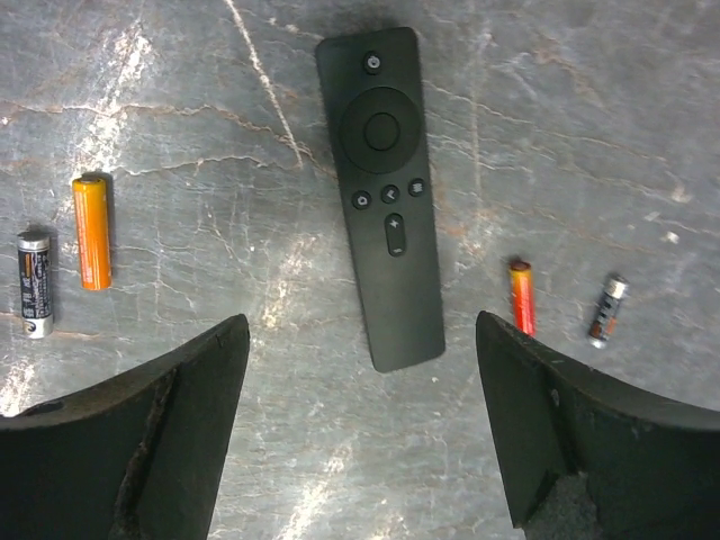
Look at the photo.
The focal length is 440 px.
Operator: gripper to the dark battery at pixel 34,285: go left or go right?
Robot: left
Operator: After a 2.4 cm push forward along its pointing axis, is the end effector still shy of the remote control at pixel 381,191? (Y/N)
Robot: Y
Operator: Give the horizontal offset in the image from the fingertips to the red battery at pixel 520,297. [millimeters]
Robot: 82 mm to the right
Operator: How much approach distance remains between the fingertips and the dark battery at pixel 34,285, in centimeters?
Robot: around 2.3 cm
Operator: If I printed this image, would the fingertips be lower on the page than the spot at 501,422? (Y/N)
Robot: N
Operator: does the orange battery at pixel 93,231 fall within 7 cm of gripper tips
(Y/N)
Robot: N
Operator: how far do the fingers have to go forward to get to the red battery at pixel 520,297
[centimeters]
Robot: around 5.4 cm
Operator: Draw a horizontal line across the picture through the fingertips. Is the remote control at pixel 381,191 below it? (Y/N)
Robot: N
